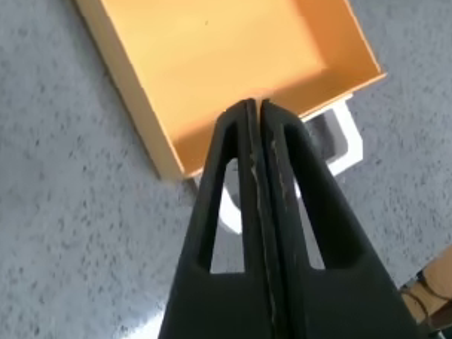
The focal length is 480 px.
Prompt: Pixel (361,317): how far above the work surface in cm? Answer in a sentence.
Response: Its height is 30.3 cm.

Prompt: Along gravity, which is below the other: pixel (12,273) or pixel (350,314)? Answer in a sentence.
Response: Pixel (12,273) is lower.

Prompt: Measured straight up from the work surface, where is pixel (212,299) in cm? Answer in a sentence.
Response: It's 29.0 cm up.

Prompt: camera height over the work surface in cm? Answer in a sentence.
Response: The camera is at 36.4 cm.

